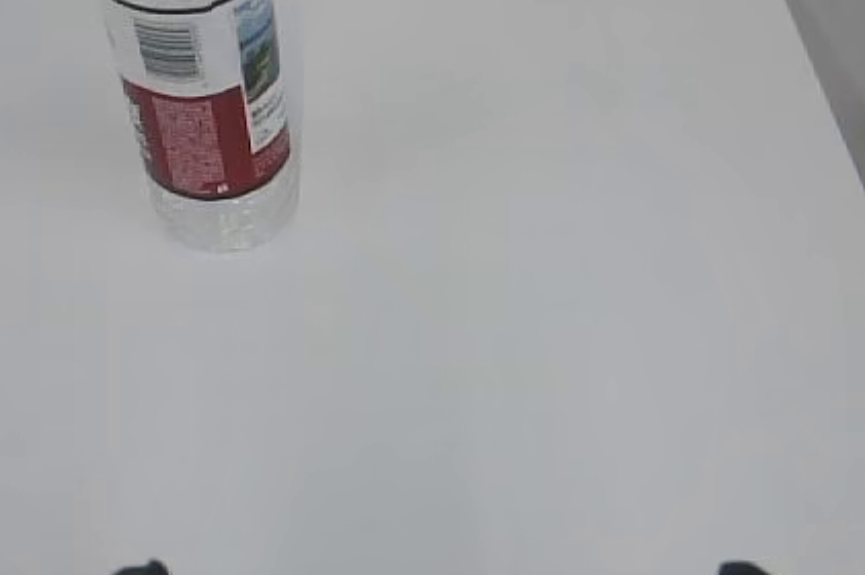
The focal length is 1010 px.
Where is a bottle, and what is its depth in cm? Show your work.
Location: (200, 95)
Edge pixels: (126, 97), (282, 70)
Apparent size = sqrt((282 - 126)**2 + (97 - 70)**2) = 158 px
Physical size ~ 5.9 cm
Distance = focal length * physical size / apparent size = 1010 * 5.9 / 158 = 37.7 cm
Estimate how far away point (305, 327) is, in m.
0.419
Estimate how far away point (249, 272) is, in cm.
43.6
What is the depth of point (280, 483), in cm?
37.7
